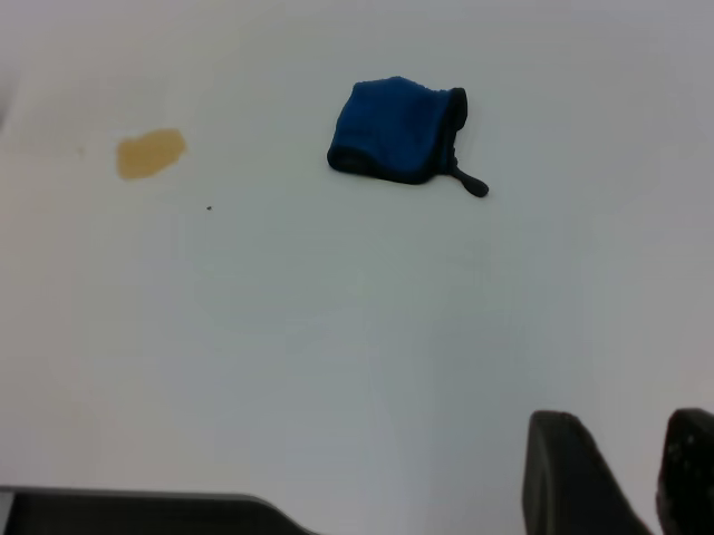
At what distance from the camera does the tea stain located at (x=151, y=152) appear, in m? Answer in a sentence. The depth of the tea stain located at (x=151, y=152) is 0.644 m.
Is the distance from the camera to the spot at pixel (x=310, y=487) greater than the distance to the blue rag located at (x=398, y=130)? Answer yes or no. No
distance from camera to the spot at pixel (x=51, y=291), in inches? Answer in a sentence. The distance between the lens and the spot at pixel (x=51, y=291) is 22.3 in.
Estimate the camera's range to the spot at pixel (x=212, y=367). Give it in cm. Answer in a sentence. The estimated depth of the spot at pixel (x=212, y=367) from the camera is 51.8 cm.
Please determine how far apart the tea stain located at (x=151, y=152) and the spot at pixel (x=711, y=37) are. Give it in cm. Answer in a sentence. The vector from the tea stain located at (x=151, y=152) to the spot at pixel (x=711, y=37) has a length of 56.5 cm.
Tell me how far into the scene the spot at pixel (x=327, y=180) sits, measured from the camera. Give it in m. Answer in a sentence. The camera is separated from the spot at pixel (x=327, y=180) by 0.613 m.
